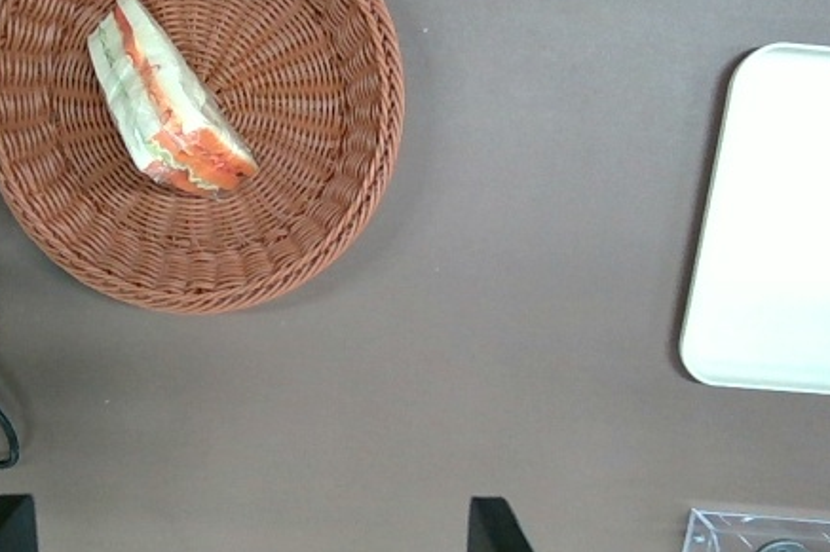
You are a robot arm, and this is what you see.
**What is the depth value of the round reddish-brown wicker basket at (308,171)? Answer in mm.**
546

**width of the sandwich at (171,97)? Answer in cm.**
6.1

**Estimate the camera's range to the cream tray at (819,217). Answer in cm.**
56.2

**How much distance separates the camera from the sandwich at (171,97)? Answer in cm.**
44.4

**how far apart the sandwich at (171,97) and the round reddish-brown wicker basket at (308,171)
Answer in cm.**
13.5

